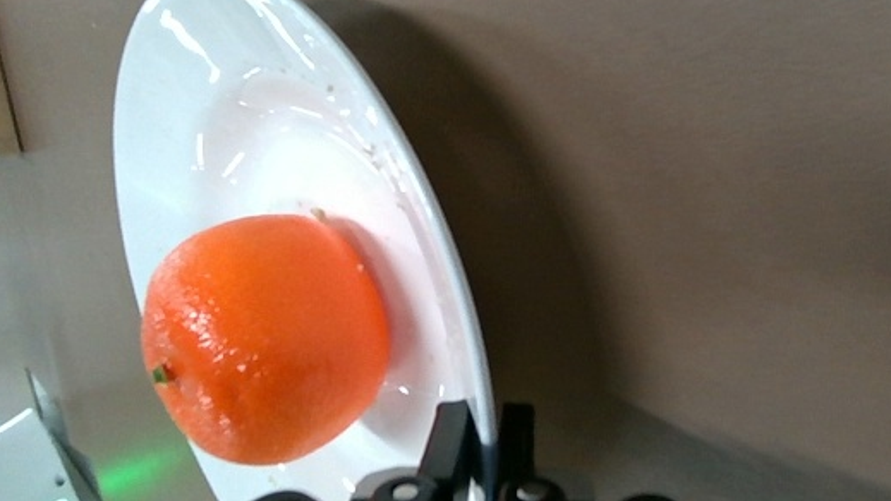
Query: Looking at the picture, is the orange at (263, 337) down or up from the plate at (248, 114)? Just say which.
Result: down
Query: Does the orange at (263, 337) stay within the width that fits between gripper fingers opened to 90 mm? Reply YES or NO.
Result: YES
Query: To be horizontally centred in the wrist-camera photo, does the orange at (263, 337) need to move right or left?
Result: right
